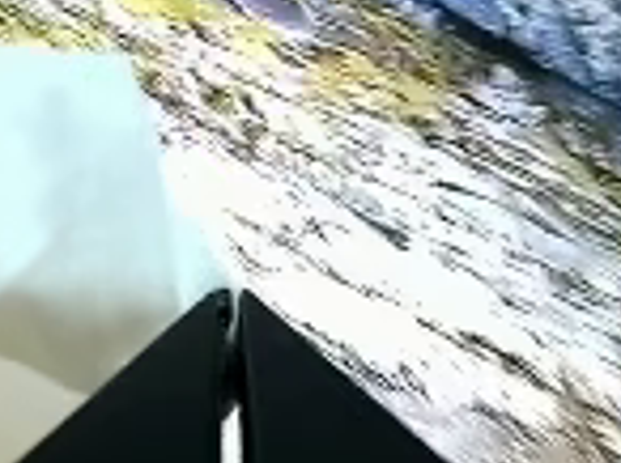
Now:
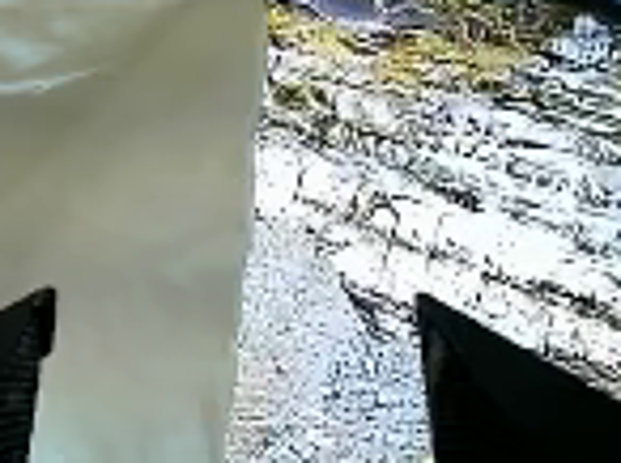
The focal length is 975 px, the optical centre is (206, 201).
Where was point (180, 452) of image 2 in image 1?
out of view
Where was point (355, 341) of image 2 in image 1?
hidden
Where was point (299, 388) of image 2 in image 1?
hidden
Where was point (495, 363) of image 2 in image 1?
on the gripper
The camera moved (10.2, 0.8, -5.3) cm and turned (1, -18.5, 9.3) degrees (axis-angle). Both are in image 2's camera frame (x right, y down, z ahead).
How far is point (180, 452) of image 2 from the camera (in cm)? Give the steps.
In image 1: out of view, so can't triangulate
Depth: about 50.7 cm
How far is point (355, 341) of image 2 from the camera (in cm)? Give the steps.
In image 1: hidden, so can't triangulate
Depth: about 49.2 cm
